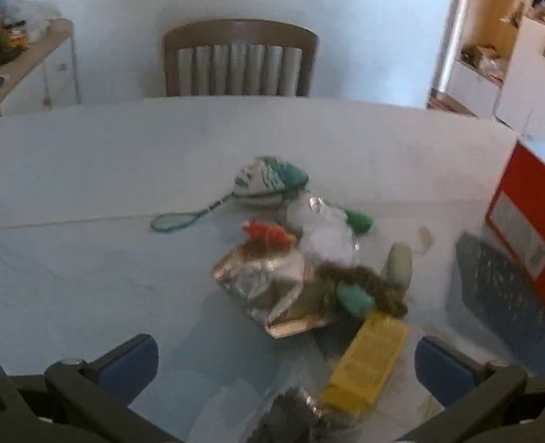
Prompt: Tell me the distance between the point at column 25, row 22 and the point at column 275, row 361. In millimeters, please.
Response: 1072 mm

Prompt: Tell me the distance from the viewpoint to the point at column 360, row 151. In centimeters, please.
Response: 50.8 cm

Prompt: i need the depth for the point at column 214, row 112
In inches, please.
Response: 22.1 in

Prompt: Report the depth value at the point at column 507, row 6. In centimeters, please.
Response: 227.5 cm

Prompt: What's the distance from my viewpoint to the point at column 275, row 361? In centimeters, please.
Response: 25.9 cm

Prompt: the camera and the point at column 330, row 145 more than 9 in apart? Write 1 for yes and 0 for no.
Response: 1

